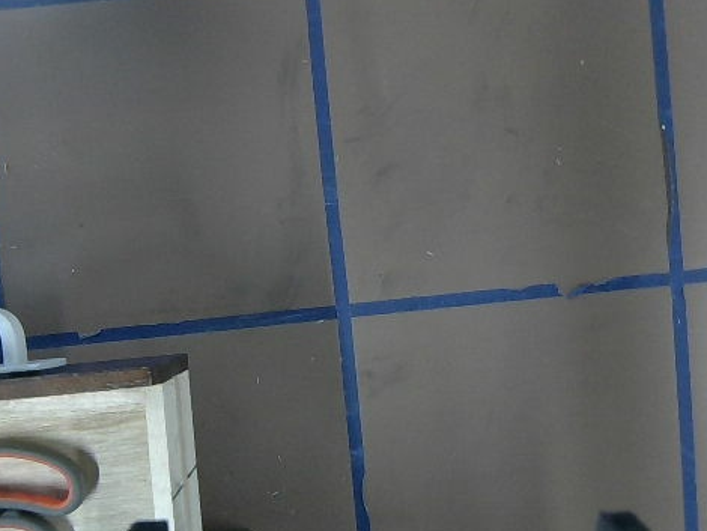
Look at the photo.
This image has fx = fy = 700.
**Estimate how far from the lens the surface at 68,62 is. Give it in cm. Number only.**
48.1

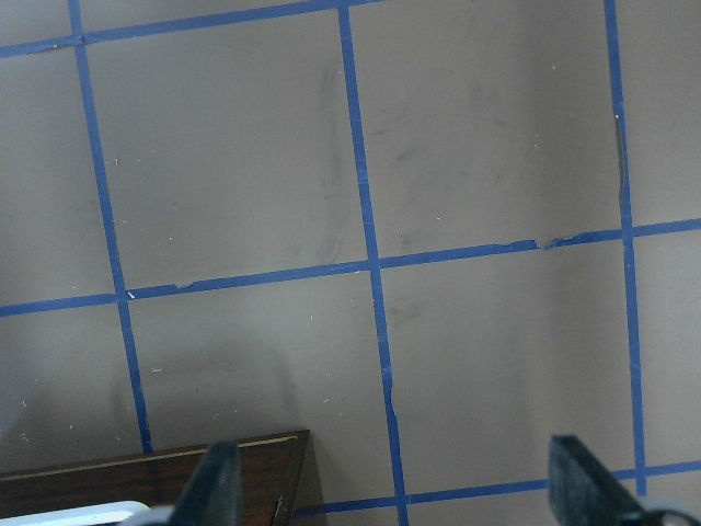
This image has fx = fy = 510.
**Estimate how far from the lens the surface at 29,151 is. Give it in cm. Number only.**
47.3

